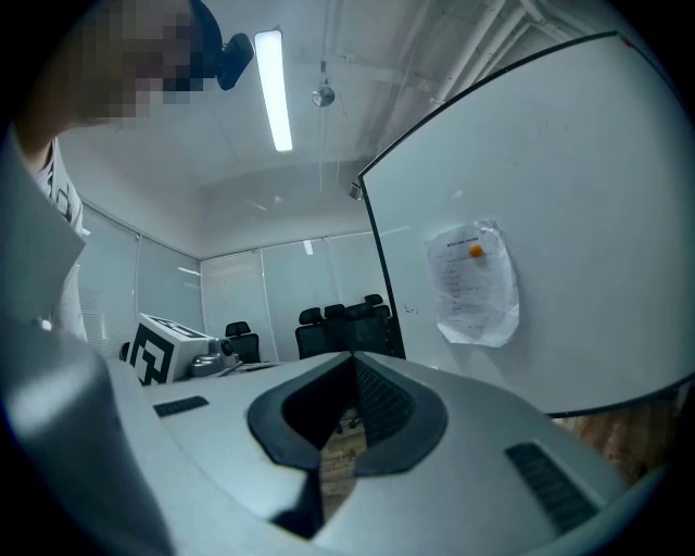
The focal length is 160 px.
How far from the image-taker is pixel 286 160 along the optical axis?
7.732ft

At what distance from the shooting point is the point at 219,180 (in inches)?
88.96

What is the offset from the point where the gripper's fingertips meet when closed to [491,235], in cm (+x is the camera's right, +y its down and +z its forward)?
(32.6, -14.2, 19.5)

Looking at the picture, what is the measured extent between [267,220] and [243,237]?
19.12 inches

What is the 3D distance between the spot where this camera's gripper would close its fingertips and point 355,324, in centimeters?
185.7

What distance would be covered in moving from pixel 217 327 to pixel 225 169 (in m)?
2.617

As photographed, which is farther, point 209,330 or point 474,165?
point 209,330

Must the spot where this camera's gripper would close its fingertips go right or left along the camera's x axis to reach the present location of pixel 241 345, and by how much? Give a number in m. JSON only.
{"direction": "left", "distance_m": 1.447}

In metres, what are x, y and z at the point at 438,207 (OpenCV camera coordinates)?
(0.237, -0.181, 0.399)

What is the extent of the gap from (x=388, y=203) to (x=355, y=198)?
272.6cm

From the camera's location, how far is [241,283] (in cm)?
231.2

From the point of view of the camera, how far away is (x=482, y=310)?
32.8 cm

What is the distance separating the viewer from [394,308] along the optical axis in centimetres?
53.9

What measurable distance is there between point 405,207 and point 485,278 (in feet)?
1.001

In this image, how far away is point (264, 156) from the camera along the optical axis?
2.157 m

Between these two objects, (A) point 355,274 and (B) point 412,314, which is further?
(A) point 355,274

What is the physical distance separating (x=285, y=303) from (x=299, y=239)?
1054 millimetres

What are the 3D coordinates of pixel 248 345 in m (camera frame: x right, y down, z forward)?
(-1.387, 0.968, 1.898)

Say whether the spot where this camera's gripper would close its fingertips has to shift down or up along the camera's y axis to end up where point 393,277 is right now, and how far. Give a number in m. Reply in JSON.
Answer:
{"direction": "up", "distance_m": 0.042}

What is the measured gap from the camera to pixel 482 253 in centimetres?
32.2

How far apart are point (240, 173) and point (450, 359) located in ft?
11.630

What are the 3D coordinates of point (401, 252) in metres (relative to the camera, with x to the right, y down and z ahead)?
(0.159, -0.069, 0.504)

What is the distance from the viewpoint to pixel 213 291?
220.3 cm

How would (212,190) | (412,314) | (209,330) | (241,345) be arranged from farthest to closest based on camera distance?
1. (212,190)
2. (209,330)
3. (241,345)
4. (412,314)

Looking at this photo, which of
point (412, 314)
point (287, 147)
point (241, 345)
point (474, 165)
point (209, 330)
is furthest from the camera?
point (209, 330)

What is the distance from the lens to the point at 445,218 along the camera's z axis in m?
0.387
